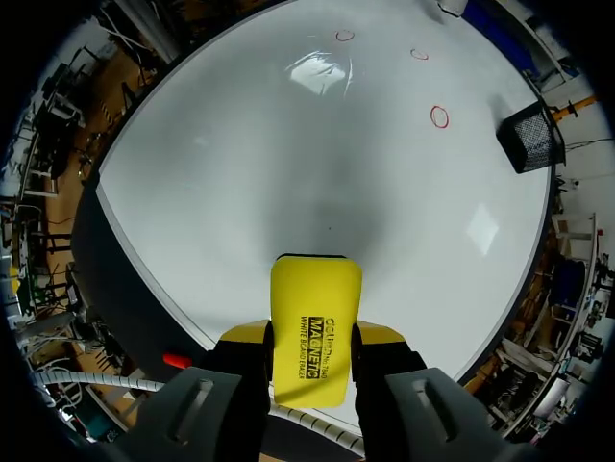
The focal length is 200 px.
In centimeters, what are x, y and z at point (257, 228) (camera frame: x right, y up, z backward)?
(-4.7, 0.6, -16.7)

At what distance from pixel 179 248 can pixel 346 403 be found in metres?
0.245

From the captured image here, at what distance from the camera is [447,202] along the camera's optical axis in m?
0.169

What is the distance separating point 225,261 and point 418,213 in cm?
18.0

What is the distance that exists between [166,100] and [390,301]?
1.130ft

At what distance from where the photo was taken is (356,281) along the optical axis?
98 millimetres

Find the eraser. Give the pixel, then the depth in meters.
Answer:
(315, 323), 0.092 meters

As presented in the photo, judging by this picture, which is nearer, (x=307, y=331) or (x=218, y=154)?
(x=307, y=331)

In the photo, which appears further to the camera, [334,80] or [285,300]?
[334,80]

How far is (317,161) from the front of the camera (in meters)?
0.167

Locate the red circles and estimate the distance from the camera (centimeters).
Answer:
[440,116], 16.8 centimeters

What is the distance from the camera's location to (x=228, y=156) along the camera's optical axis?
0.542 feet

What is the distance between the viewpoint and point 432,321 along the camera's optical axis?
172 mm

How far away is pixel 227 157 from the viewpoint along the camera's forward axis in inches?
6.51

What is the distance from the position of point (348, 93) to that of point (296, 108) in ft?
0.183

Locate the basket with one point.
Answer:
(530, 138)

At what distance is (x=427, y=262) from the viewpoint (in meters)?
0.170

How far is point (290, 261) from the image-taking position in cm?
9.7

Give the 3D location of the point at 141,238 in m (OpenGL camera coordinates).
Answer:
(-0.188, -0.003, -0.164)
